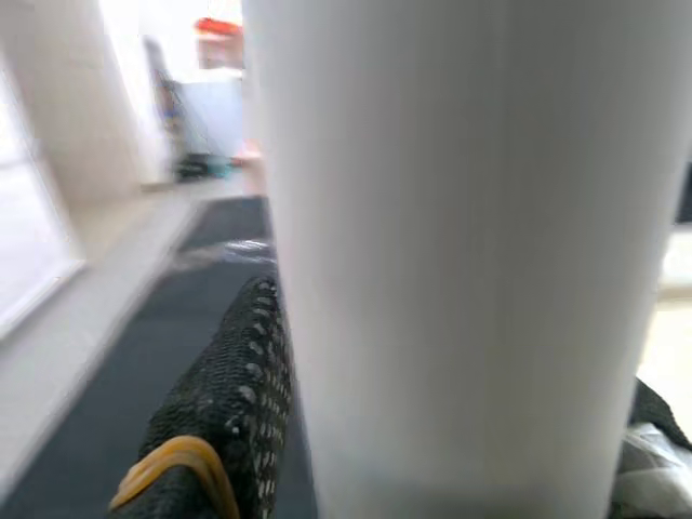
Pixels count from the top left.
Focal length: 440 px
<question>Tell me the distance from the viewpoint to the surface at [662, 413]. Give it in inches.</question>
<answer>The surface at [662, 413] sits about 2.5 inches away.</answer>
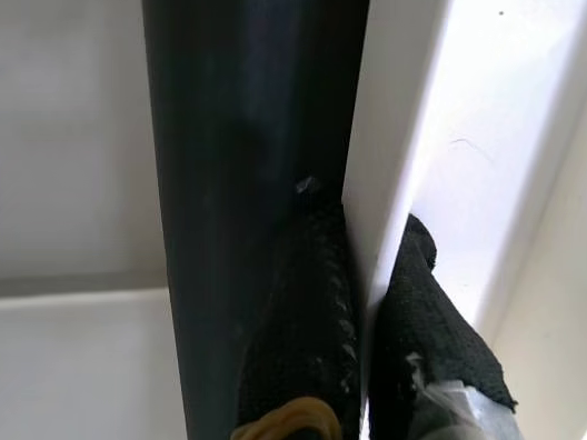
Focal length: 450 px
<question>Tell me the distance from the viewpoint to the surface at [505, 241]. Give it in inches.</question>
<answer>The surface at [505, 241] sits about 5.2 inches away.</answer>
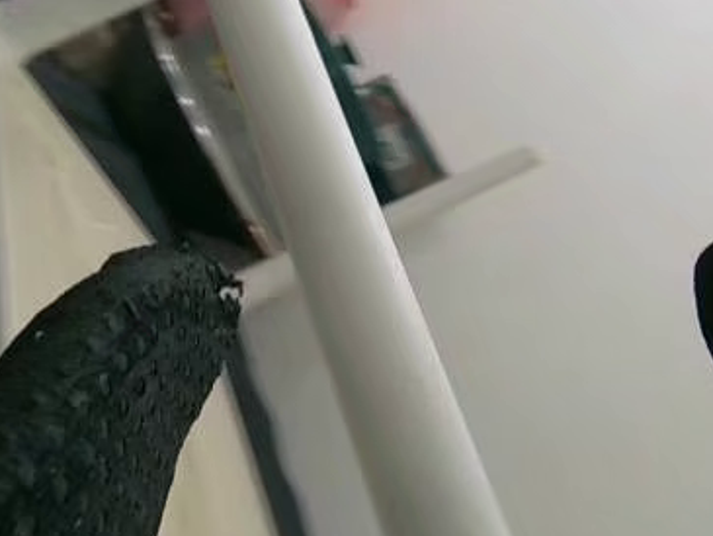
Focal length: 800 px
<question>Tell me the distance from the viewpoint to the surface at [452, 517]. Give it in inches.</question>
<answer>The surface at [452, 517] sits about 4.4 inches away.</answer>
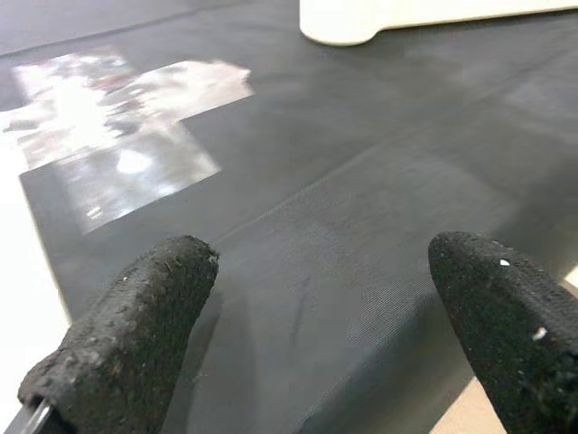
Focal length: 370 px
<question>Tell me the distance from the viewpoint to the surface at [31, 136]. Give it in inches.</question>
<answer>The surface at [31, 136] sits about 7.2 inches away.</answer>
